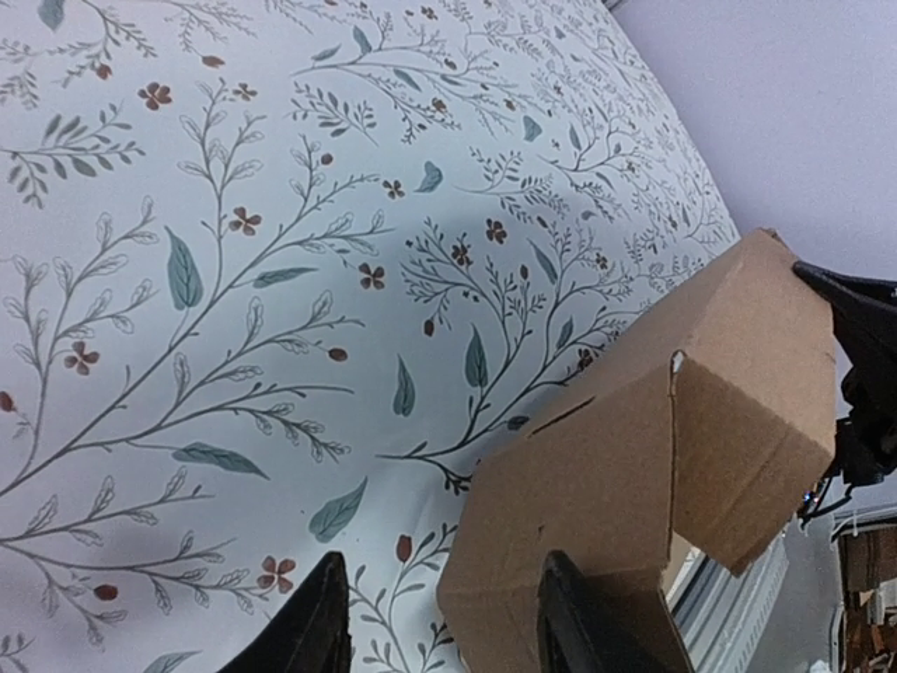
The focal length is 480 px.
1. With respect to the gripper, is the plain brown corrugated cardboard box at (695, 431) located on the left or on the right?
Right.
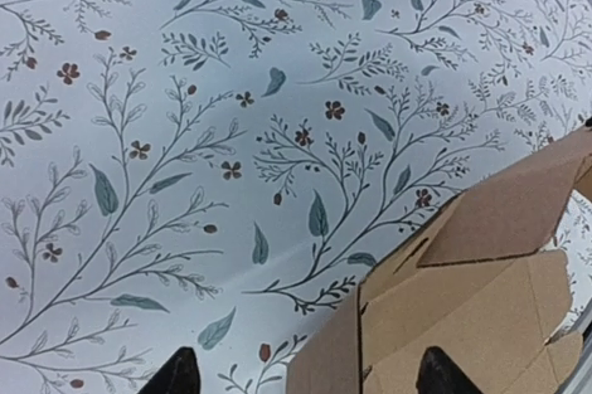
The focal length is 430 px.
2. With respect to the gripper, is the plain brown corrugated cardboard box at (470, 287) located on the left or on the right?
Right.
